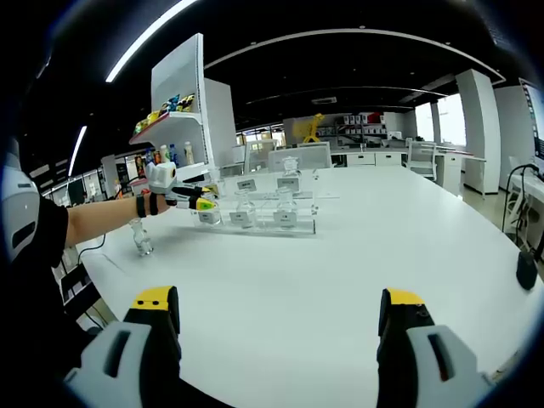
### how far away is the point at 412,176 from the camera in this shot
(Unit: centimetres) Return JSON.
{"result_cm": 72.3}

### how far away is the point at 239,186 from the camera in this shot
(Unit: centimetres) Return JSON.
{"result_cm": 45.1}

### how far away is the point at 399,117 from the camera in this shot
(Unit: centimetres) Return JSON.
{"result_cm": 486.5}

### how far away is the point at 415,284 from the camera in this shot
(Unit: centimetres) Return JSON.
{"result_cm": 18.0}

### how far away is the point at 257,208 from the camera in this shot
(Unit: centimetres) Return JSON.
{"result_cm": 41.7}

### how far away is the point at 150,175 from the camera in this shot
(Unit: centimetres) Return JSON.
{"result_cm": 34.8}

